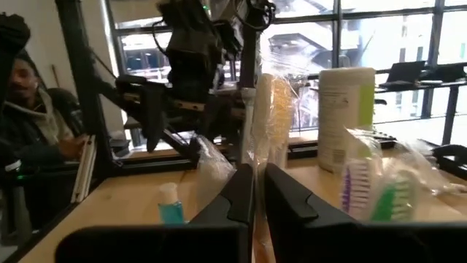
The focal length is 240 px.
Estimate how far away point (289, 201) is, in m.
0.069
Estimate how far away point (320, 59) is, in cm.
341.8
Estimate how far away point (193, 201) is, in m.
0.428
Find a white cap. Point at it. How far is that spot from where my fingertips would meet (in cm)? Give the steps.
Where the fingertips would meet: pixel (260, 171), depth: about 10.9 cm
White cap: pixel (168, 189), depth: about 29.6 cm
Forward = object depth - fingertip depth = 29.6 - 10.9 = 18.7 cm
Right of the fingertips: about -9.8 cm
Down from the fingertips: about 5.5 cm
Distance = sqrt(forward^2 + right^2 + down^2) = sqrt(18.7^2 + (-9.8)^2 + 5.5^2) = 21.8 cm
